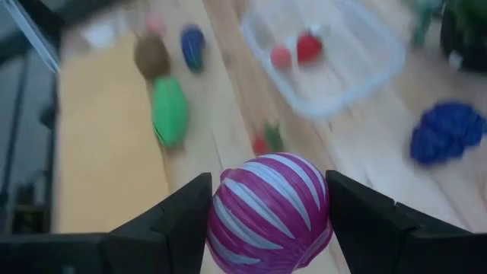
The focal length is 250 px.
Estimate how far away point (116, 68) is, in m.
0.415
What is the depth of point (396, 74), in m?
0.284
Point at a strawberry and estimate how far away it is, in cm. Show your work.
Position in the image: (310, 46)
Edges: (309, 33), (309, 62)
Span in pixels = 62 - 33 = 29 px
Actual span ≈ 3.4 cm
Distance from the camera = focal length × actual span / span in pixels = 250 × 3.4 / 29 = 29.3 cm
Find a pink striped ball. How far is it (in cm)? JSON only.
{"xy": [271, 231], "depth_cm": 7.9}
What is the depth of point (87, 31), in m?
0.518
